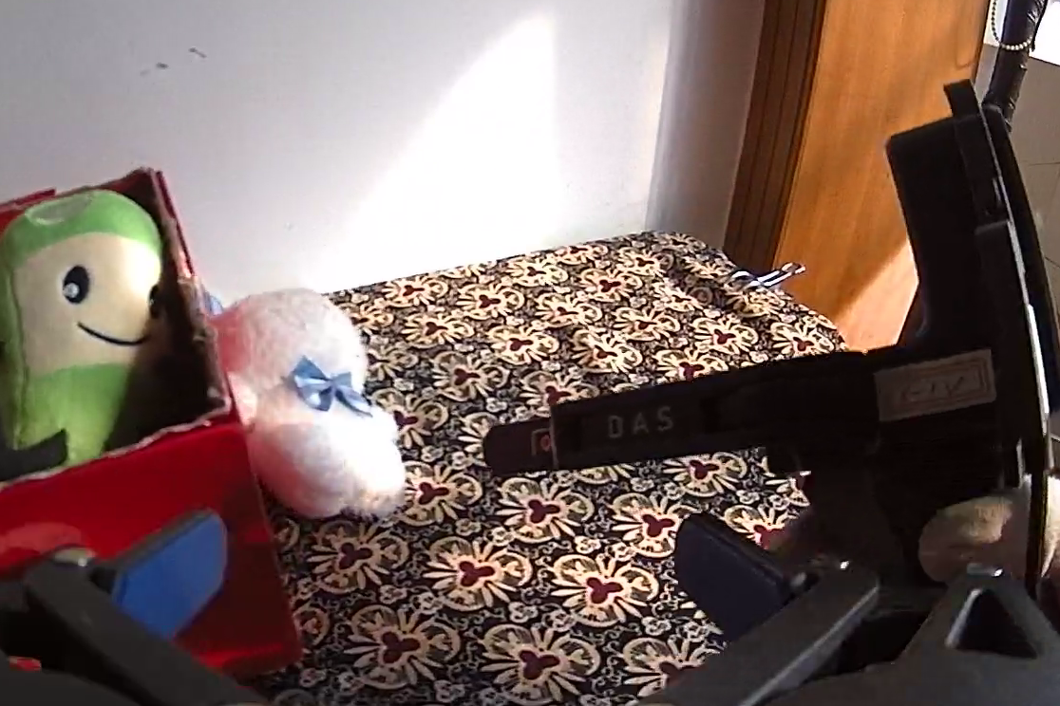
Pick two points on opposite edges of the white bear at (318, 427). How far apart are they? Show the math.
True size ≈ 10.9 cm
Opposite edges: (277, 290), (345, 516)
Apparent size = √((345 - 277)² + (516 - 290)²) = 236 px
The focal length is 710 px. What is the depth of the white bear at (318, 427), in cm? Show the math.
Depth = focal length · true size / apparent size = 710 · 10.9 / 236 = 32.8 cm
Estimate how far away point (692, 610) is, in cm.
28.0
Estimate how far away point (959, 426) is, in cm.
13.3
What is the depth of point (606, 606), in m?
0.282
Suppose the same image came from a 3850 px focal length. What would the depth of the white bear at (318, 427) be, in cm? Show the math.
Depth = focal length · true size / apparent size = 3850 · 10.9 / 236 = 177.8 cm
